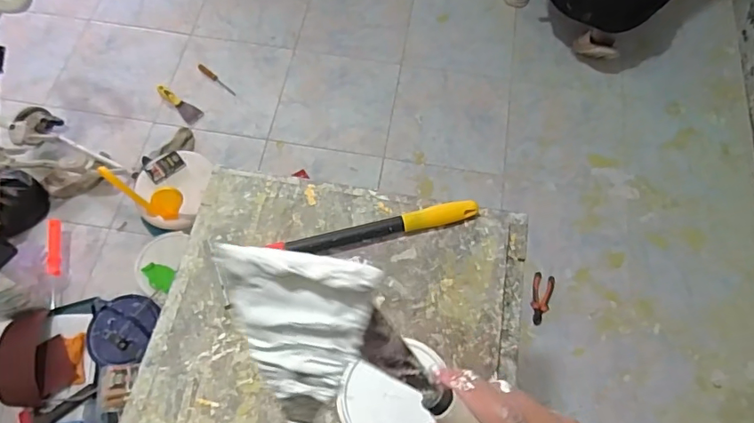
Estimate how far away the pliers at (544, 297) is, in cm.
144.5
